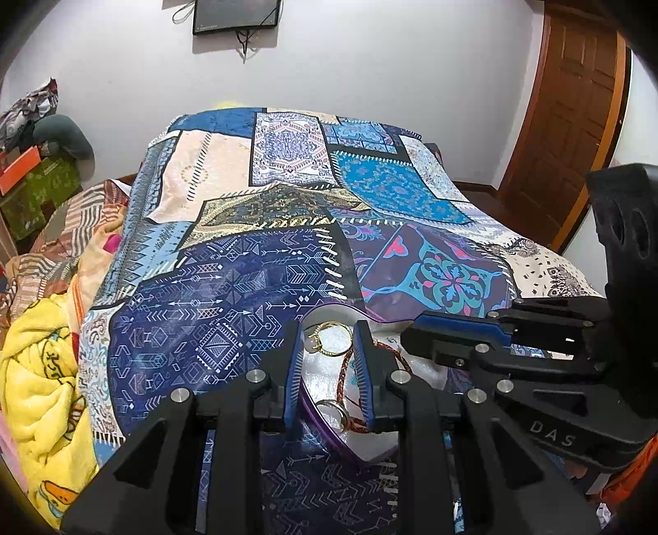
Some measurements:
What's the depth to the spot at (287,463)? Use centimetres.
Maybe 11.2 cm.

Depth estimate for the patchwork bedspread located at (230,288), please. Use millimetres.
It's roughly 183 mm from the lens.

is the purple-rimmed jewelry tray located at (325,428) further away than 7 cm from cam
yes

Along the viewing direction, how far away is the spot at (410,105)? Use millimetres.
The camera is 1255 mm from the spot at (410,105).

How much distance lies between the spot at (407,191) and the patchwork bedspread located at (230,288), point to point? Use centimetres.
43.7 cm or so.

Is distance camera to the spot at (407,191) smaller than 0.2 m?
no

